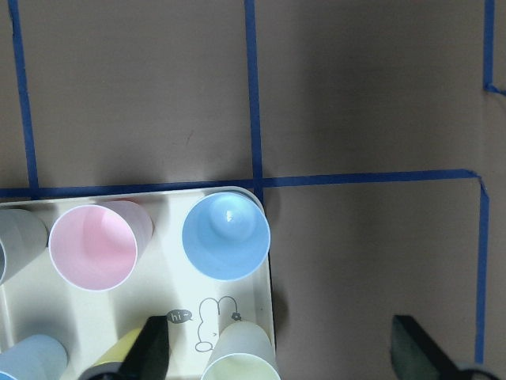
Query: Tell me whether the jaws would still fall short of the pale green cup at <241, 352> once pushed 9.6cm along their axis.
(A) Yes
(B) No
Result: A
Query: What's the sideways correction so the jaws line up with the blue cup at <225, 241>?
(A) 4.5cm to the left
(B) 4.5cm to the right
Result: A
Query: Robot, is the pink cup at <93, 245> under 10cm from your finger tips?
(A) Yes
(B) No
Result: B
Query: Aligning with the pale green cup at <241, 352>. Lateral correction? Vertical correction?
(A) 2.6cm to the left and 10.6cm up
(B) 2.6cm to the right and 10.6cm down
(C) 2.6cm to the right and 10.6cm up
(D) 2.6cm to the left and 10.6cm down
Result: D
Query: What forward distance along the gripper's pointing direction separates the fingertips from the blue cup at <225, 241>?
(A) 13.5cm
(B) 22.8cm
Result: B
